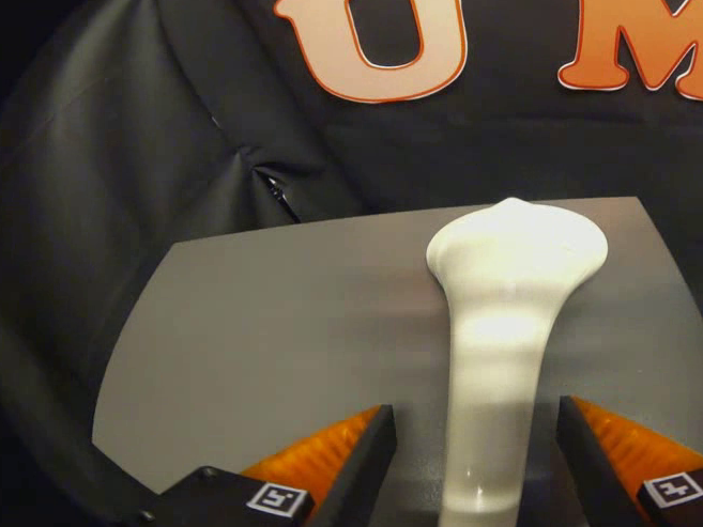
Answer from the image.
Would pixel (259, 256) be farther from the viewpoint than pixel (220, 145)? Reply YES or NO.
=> NO.
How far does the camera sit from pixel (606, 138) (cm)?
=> 44.4
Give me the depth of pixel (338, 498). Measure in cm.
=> 8.0
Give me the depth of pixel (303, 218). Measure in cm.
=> 88.8
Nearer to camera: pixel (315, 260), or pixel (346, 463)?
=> pixel (346, 463)
